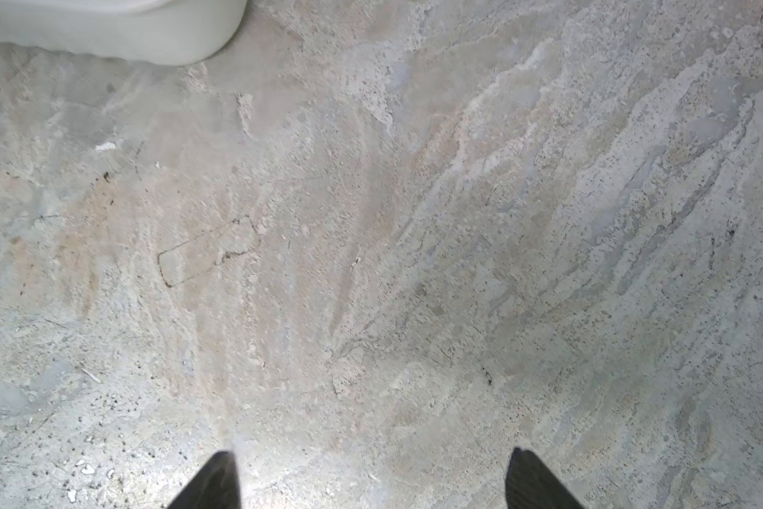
which direction should the robot hand go, and how much, to face the white storage box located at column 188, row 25 straight on
[cm] Count right and down as positive.

-8.7, -8.5

How much more must the gripper move forward for its fingers to be level with the white storage box, in cm?

16.0

